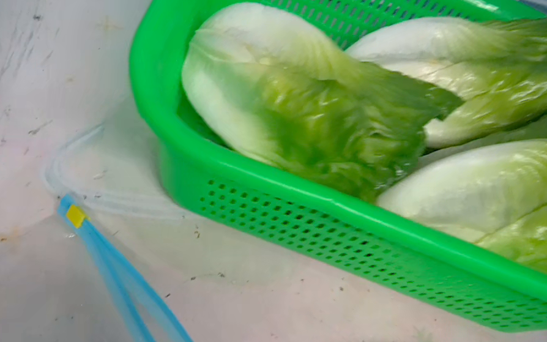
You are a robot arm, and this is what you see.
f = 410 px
Is it the case that the point at column 208, row 257 is closer to the camera than the point at column 305, row 185? Return a boolean.
=> false
Checking: how far is the point at column 73, row 198 from my camera right now in inches? Round it.
=> 10
Where along the depth axis is the point at column 216, row 33, counting from the camera in inches? Round it.
=> 11
Range to the point at column 194, row 327 in inches? Round it.
=> 10
From the point at column 73, row 198, how far is the point at column 366, row 284 in inches? Round it.
=> 9
